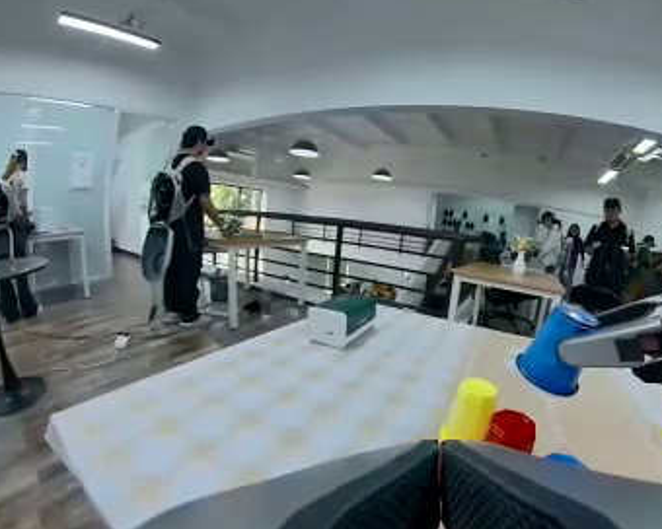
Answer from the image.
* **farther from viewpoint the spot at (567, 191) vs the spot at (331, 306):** the spot at (567, 191)
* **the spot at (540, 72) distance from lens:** 1.78 meters
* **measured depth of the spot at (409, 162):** 4.77 meters
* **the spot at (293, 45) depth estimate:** 3.19 meters
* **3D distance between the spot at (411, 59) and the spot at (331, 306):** 2.76 meters
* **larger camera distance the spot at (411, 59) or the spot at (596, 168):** the spot at (596, 168)
